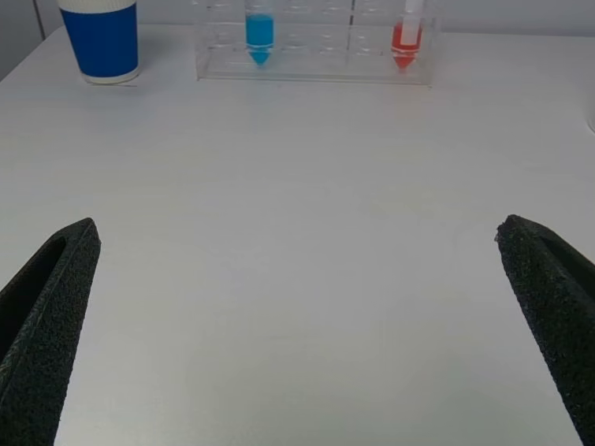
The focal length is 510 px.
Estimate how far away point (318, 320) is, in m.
0.281
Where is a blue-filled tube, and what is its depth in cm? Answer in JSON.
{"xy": [260, 35], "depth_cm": 50.0}
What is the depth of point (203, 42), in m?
0.531
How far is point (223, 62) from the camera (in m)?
0.532
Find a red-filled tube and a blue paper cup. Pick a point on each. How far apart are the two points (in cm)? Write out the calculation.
Red-filled tube: pixel (405, 43), depth ≈ 50.6 cm
Blue paper cup: pixel (100, 24), depth ≈ 46.3 cm
Offset across the image ≈ 29.1 cm
Depth offset = 50.6 − 46.3 = 4.3 cm
Total distance = √(offset across the image² + depth offset²) = √(29.1² + 4.3²) = 29.4 cm
